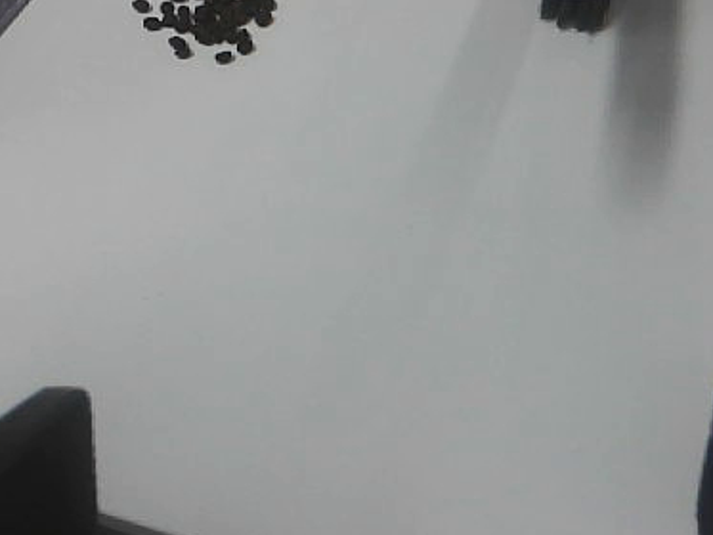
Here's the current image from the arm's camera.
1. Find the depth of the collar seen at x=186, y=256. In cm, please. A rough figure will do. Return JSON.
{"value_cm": null}
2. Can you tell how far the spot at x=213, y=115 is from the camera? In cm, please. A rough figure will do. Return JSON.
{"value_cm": 48}
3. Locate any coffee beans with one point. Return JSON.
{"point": [207, 14]}
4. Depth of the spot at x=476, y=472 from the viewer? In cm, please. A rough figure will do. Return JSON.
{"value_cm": 36}
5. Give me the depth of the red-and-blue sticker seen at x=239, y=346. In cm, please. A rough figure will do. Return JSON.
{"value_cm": null}
